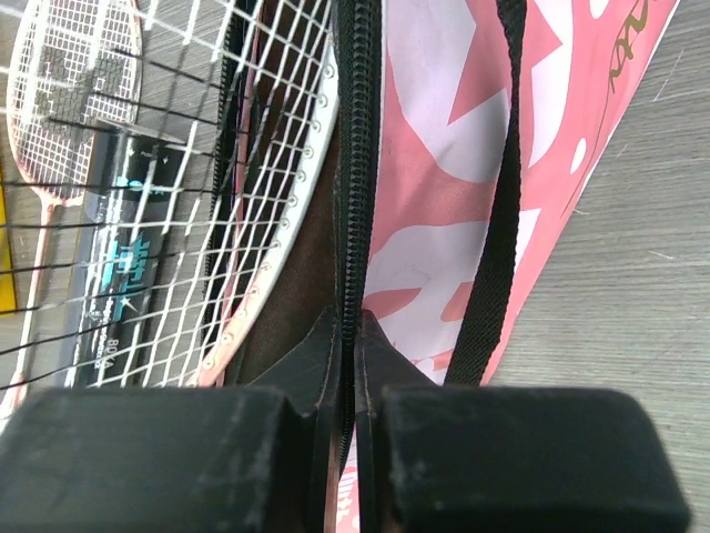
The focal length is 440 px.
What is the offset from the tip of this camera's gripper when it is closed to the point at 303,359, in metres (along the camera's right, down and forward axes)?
(-0.009, 0.003, -0.052)

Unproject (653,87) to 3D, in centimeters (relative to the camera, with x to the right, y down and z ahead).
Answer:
(15.9, -9.6, 23.0)

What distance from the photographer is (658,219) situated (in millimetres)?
234

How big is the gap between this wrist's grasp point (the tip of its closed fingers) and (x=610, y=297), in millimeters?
177

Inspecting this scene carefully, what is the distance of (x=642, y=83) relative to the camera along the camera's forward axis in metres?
0.231

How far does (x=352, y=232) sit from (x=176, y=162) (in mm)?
301

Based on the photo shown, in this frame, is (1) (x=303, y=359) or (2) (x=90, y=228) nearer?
(1) (x=303, y=359)

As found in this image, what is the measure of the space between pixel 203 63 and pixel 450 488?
0.399 metres

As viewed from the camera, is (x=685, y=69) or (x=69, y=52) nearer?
(x=685, y=69)

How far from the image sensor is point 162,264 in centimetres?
39.9

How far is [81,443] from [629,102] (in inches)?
11.19

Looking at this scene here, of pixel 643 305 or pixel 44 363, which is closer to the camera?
pixel 643 305

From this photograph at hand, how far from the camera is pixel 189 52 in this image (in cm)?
36.5

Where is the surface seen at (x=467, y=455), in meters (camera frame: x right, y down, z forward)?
(0.008, 0.014, 0.033)

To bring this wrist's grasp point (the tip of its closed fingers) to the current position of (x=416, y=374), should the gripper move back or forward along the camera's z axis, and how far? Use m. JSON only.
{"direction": "back", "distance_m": 0.059}

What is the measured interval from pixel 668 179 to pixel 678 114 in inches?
1.32

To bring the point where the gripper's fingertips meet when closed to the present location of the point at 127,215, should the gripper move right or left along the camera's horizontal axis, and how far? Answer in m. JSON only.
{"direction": "left", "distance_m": 0.177}

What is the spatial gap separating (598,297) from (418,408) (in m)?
0.248

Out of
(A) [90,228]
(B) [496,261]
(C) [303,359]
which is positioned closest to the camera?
(C) [303,359]

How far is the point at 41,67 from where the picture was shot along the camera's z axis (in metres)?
0.450

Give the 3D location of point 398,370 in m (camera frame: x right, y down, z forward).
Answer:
(0.009, 0.022, 0.091)

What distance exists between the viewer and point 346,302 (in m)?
0.109

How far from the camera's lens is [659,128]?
0.231 metres

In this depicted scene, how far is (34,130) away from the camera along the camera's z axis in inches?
18.17

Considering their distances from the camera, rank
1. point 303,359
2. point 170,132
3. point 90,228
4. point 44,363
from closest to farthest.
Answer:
point 303,359 < point 90,228 < point 170,132 < point 44,363

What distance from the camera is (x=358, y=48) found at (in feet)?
0.319
